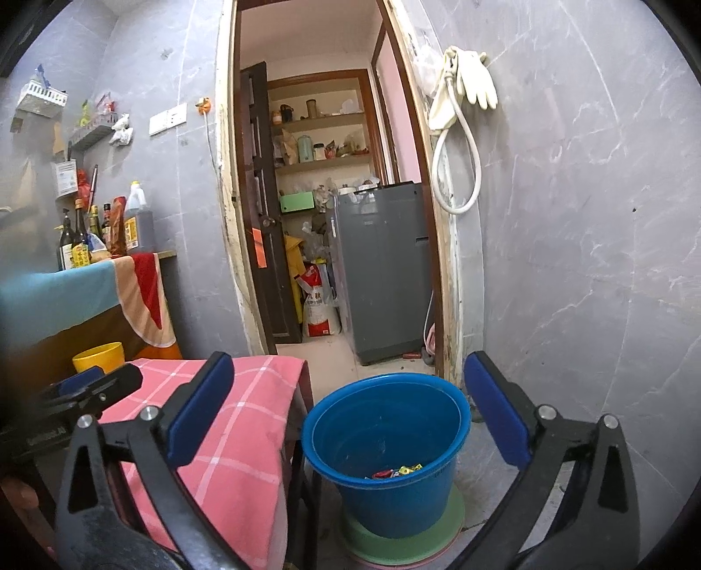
Depth check: which is nearer the camera, the surface at [532, 301] or the surface at [401, 402]?
A) the surface at [532, 301]
B) the surface at [401, 402]
B
Tell me if the surface at [441, 214] is nearer to the camera than 21 in.
A) Yes
B) No
B
Which would the camera see as farther away: the surface at [331, 397] or the surface at [367, 366]?
A) the surface at [367, 366]
B) the surface at [331, 397]
A
Give me the depth of the surface at [361, 140].
A) 152 in
B) 80 in
B
In this photo, does the surface at [182, 418] lie less than 1 in from the point the shot was taken from?
A) No
B) Yes
A
